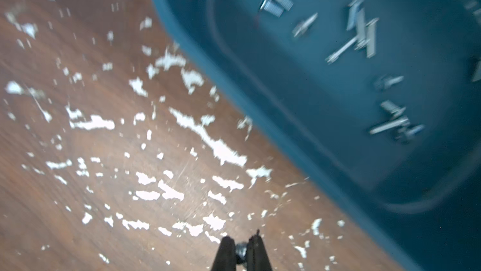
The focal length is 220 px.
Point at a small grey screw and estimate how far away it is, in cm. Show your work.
Pixel: (385, 81)
Edge pixels: (375, 87), (398, 76)
Size in the image = sqrt((398 - 375)^2 + (87 - 76)^2) = 25 px
Physical size: about 1.8 cm
Depth = focal length * physical size / size in the image = 220 * 1.8 / 25 = 15.8 cm
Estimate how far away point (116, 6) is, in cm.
15.8
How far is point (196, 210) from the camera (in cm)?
17.1
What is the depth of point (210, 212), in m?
0.171
